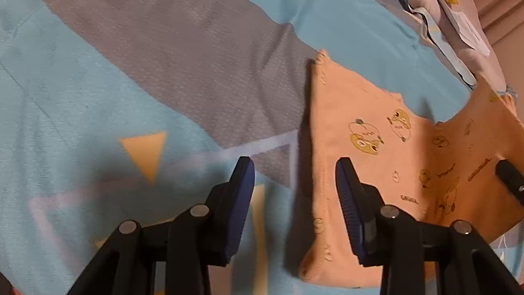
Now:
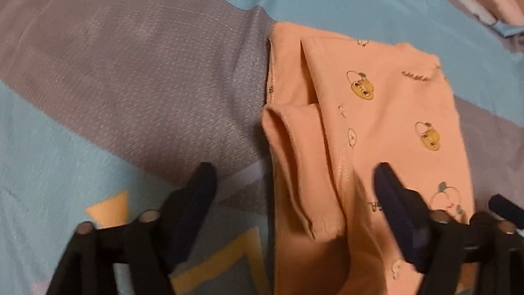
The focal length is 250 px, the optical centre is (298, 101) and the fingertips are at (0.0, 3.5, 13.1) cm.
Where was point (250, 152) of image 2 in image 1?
[269, 128]
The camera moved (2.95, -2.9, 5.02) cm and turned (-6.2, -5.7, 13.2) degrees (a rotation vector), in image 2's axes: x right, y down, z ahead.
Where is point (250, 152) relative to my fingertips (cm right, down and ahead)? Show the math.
Match in image 1: (269, 128)
Lens distortion: small
With the camera's turn undone = (269, 128) rotated by (6.2, 5.7, -13.2) degrees = (298, 104)
Parallax in x = 298 - 250 = 48 px
Pixels from centre = 298 - 298 = 0 px
Depth = (focal length * move right - pixels from centre * move ahead) / parallax = (250 * 2.95 - 0 * 5.02) / 48 = (737.5 - 0) / 48 = 737.5 / 48 = 15.4 cm
Right of the camera ~ -3.1 cm
Down from the camera ~ 3.2 cm
From the fingertips = (right, down, depth) - fingertips = (-3.1, 3.2, 15.4) - (0.0, 3.5, 13.1) = (-3.1, -0.3, 2.3) cm
If I closed now, would that point be between the fingertips? no
